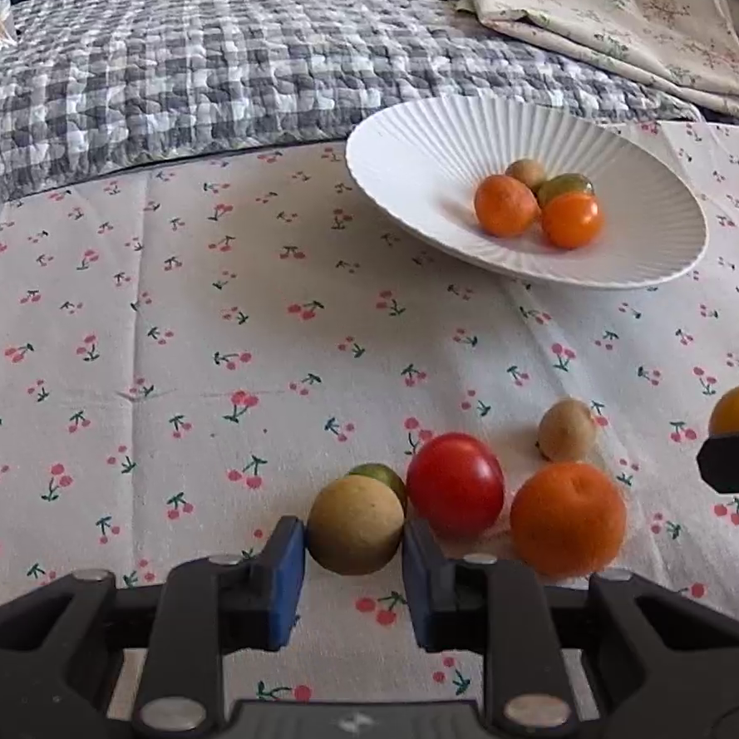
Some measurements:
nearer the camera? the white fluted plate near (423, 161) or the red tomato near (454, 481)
the red tomato
